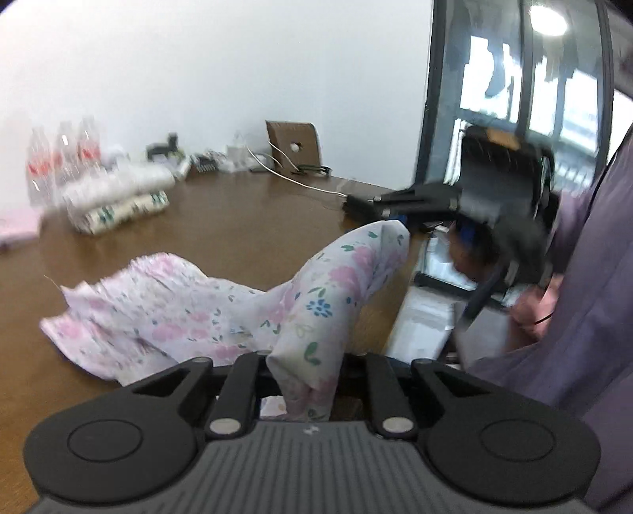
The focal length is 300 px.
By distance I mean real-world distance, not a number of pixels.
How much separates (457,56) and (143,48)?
2.080 meters

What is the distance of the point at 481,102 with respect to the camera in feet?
5.864

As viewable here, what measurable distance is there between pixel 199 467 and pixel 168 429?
1.5 centimetres

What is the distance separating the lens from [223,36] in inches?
29.64

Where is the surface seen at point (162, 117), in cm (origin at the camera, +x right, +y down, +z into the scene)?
(-45.5, -45.9, 72.5)

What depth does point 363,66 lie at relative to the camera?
4.109 feet

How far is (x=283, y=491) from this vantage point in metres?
0.039

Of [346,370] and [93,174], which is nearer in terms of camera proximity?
[346,370]

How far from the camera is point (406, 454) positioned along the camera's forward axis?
4.9cm

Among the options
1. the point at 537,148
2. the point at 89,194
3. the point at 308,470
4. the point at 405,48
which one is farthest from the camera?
the point at 405,48

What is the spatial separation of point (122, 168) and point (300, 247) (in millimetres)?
358

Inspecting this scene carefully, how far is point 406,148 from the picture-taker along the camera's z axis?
4.777ft

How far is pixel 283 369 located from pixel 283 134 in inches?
44.86

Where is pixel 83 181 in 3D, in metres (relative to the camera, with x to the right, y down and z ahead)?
(-0.391, -0.148, 0.374)

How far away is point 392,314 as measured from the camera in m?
0.304

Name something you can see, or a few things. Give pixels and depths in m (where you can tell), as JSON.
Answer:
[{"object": "cardboard stand", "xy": [294, 144], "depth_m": 1.137}, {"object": "brown table", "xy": [245, 221], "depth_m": 0.509}, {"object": "pink-and-white floral garment", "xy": [170, 308]}]

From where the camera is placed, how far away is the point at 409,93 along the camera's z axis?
132.1 centimetres

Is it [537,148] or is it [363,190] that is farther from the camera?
[363,190]
